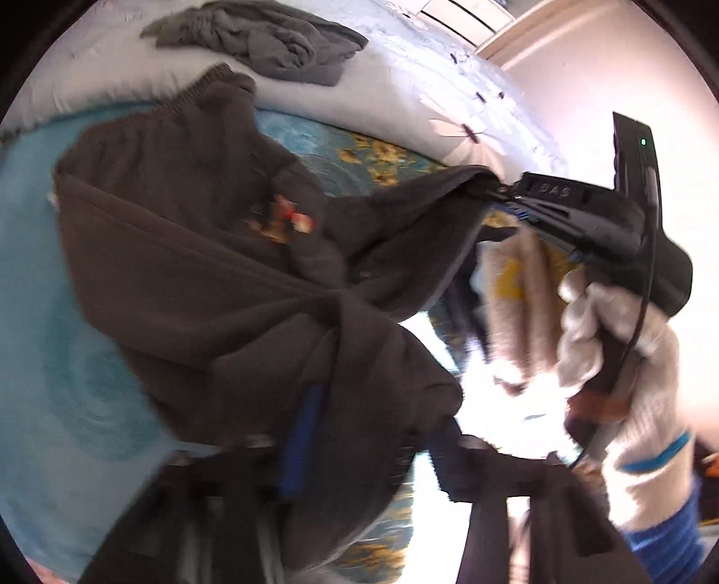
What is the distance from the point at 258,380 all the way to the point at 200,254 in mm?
93

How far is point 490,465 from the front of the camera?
72 millimetres

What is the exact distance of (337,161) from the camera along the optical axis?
273mm

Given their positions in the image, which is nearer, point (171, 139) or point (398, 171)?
point (171, 139)

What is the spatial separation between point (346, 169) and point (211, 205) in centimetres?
15.6

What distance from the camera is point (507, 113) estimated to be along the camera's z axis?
1.719 ft

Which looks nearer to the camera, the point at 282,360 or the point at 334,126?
the point at 282,360

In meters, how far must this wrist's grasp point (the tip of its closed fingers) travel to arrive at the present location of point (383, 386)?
0.019

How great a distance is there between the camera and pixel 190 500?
5.3 centimetres

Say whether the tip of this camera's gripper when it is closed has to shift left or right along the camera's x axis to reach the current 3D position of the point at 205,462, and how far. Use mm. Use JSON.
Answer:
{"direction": "left", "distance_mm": 49}

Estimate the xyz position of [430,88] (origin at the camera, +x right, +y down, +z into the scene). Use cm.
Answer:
(12.6, -42.2, 37.4)

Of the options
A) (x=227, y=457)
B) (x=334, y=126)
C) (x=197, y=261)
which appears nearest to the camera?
(x=227, y=457)

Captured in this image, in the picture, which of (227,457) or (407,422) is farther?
(407,422)

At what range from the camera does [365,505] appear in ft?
0.286

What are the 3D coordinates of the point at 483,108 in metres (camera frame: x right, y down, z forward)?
(0.275, -0.468, 0.451)

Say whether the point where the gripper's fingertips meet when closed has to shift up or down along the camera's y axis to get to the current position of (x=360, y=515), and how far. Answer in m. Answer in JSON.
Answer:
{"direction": "down", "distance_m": 0.042}

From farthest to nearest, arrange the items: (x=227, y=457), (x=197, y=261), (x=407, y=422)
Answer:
(x=197, y=261)
(x=407, y=422)
(x=227, y=457)

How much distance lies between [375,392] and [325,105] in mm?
341

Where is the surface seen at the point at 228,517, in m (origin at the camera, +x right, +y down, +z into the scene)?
(-0.033, 0.050, 0.048)

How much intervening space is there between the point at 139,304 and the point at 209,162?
0.130 metres

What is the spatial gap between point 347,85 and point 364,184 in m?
0.178

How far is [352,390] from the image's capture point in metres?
0.114

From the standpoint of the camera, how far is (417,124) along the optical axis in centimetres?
33.8

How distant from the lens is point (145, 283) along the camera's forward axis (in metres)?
0.134

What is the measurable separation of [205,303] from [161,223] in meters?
0.068

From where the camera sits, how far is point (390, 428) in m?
0.105

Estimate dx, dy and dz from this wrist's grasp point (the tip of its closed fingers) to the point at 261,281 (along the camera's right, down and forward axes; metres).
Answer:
(-0.061, -0.055, 0.029)
